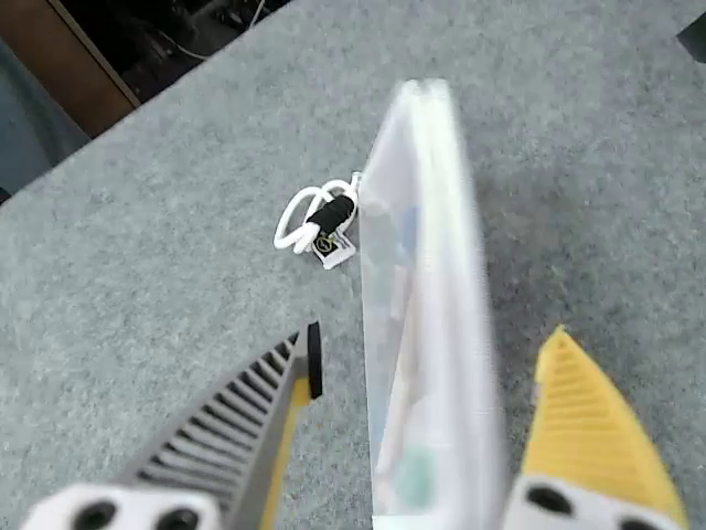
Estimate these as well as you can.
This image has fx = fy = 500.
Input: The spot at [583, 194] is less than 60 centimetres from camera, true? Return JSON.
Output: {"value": true}
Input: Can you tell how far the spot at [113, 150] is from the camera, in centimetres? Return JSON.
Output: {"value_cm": 44}
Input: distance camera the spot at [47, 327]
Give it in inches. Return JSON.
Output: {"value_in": 14}
